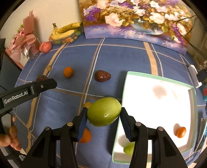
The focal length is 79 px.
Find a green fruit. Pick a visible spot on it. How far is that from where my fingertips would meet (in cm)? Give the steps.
Where the fingertips would meet: pixel (103, 110), depth ≈ 12.9 cm
Green fruit: pixel (104, 111), depth ≈ 9.1 cm
Forward = object depth − fingertip depth = 9.1 − 12.9 = -3.8 cm
Right of the fingertips ≈ 0.0 cm
Down from the fingertips ≈ -0.9 cm
Straight-line distance = √(forward² + right² + down²) = √((-3.8)² + 0.0² + (-0.9)²) = 3.9 cm
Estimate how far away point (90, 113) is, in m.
0.10
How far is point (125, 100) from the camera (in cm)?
19.7
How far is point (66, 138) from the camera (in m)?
0.05
